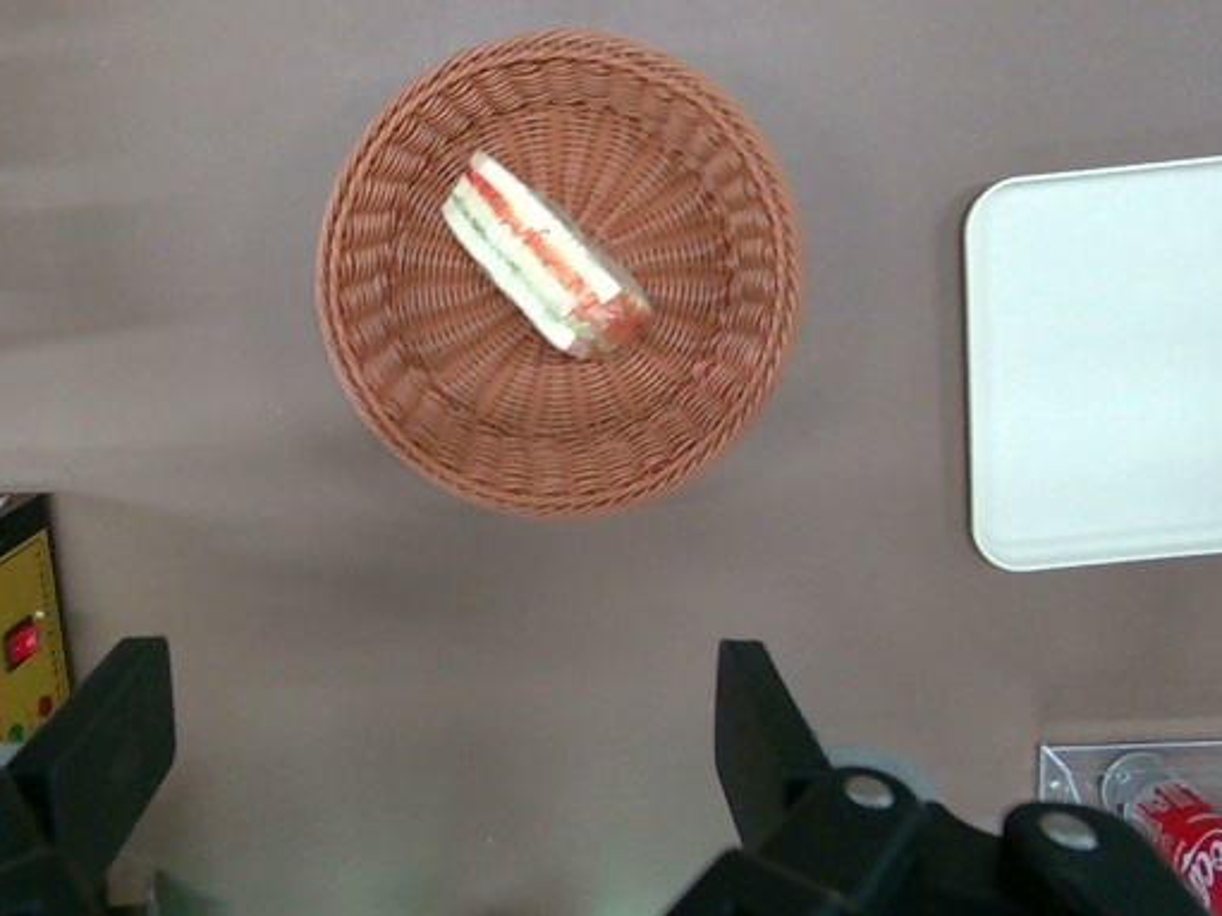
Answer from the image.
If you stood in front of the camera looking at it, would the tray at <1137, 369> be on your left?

Yes

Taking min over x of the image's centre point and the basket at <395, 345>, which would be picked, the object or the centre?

The object

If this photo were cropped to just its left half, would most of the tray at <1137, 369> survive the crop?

No

